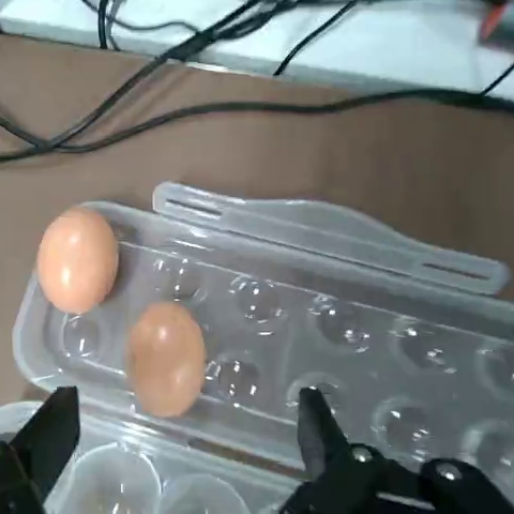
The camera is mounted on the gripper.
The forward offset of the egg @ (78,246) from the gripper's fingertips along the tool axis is 0.067 metres.
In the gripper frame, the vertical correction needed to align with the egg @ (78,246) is 0.051 metres up.
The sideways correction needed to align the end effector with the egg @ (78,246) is 0.063 metres to the left.
